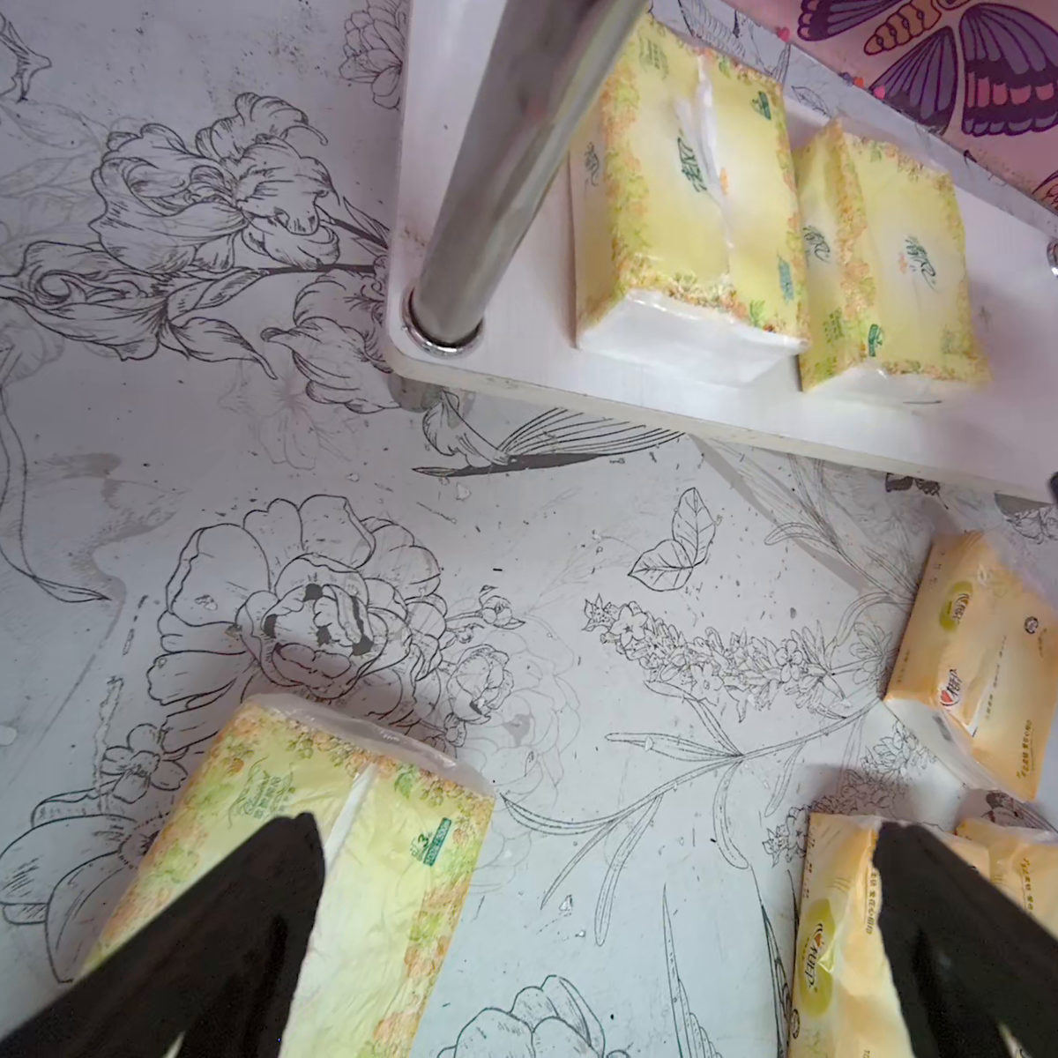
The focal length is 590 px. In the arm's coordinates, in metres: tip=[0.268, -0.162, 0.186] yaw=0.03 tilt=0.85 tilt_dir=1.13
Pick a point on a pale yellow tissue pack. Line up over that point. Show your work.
Pale yellow tissue pack: pixel (401, 821)
Going straight down, the gripper lands at: (427, 765)
Gap right in the picture ≈ -0.007 m
Gap up in the picture ≈ -0.016 m
Picture right, in the arm's axes = (cos(yaw), sin(yaw)) = (cos(0.03), sin(0.03)) = (1.000, 0.030)
Picture up, in the arm's axes = (-sin(yaw), cos(yaw)) = (-0.030, 1.000)
Move = gap right * picture right + gap up * picture up = -0.007 * (1.000, 0.030) + (-0.016) * (-0.030, 1.000) = (-0.007, -0.016) m
Goal = tip + move = (0.268, -0.162) + (-0.007, -0.016) = (0.261, -0.178) m
Length of the move = sqrt((-0.007)^2 + (-0.016)^2) = 0.017 m
Already lined up (within 0.02 m)? 0.017 < 0.02, so yes
